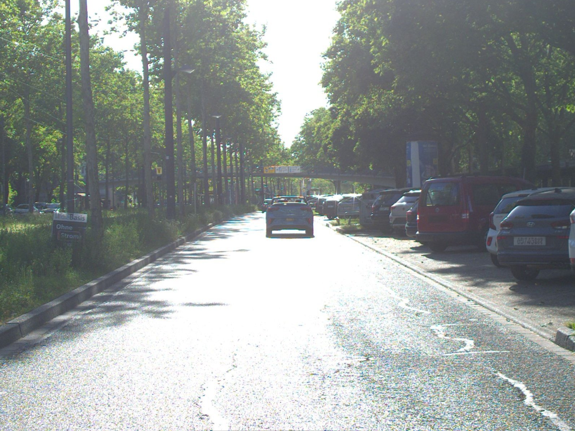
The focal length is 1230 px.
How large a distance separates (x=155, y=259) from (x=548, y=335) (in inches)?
567

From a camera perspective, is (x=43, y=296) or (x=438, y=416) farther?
(x=43, y=296)

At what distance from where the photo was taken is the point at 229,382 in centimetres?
1002

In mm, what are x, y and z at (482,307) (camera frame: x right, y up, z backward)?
(2639, -1235, -16689)

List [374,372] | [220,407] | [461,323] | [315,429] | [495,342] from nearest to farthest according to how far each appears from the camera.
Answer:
[315,429] → [220,407] → [374,372] → [495,342] → [461,323]

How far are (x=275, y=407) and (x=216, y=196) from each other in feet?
230

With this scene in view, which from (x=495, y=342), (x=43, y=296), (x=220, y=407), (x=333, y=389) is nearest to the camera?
(x=220, y=407)

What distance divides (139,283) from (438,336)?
8.81 metres

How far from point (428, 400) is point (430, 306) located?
24.6 feet

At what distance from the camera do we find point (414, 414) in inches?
340

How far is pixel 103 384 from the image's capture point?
995 cm

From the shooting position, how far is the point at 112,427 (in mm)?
8159

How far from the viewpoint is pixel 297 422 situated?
844 cm

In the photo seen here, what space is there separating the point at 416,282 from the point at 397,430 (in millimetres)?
13162

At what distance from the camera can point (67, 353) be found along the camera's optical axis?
1176 centimetres

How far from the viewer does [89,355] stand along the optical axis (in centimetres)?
1158

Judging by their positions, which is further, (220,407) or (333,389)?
(333,389)

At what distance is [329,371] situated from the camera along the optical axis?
10.7m

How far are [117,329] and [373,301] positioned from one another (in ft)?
15.3

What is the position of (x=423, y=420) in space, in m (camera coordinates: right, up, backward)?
(0.94, -1.40, -8.50)

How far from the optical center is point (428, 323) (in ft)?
48.0

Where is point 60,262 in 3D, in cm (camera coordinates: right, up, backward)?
(-364, -75, -1974)
